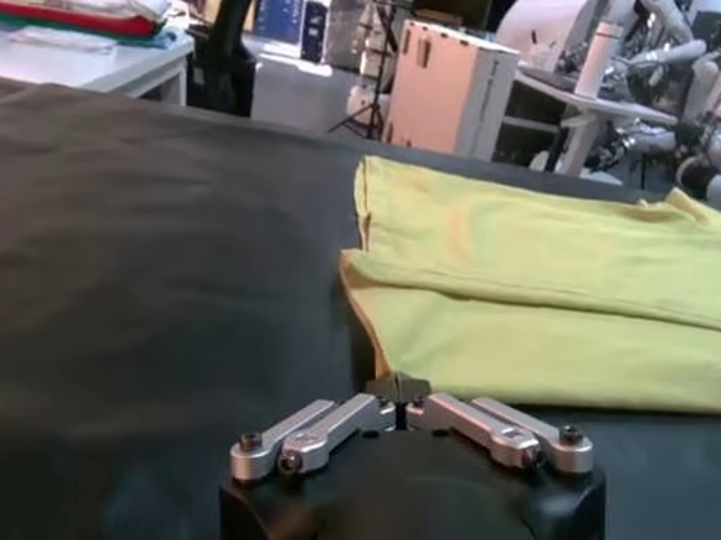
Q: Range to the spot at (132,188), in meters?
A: Somewhere near 0.362 m.
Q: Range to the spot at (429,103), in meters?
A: Somewhere near 1.403 m.
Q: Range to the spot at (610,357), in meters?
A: Somewhere near 0.270 m.
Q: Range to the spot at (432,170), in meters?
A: Somewhere near 0.529 m.
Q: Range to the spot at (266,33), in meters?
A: Somewhere near 6.892 m.
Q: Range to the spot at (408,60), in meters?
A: Somewhere near 1.604 m.
